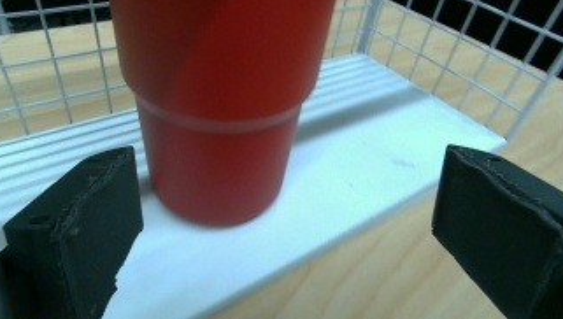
* **more distant: the surface at [276, 183] or the cup at [220, 90]:** surface at [276, 183]
* **distance from the surface at [39, 237] to the surface at [516, 160] (centimeters):** 33.4
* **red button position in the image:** Can't see any red button.
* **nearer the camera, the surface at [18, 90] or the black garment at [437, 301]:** Not in this picture.
* **distance from the surface at [57, 198] to the surface at [344, 311] (centimeters):** 15.0
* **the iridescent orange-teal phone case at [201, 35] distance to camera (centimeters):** Not in frame.
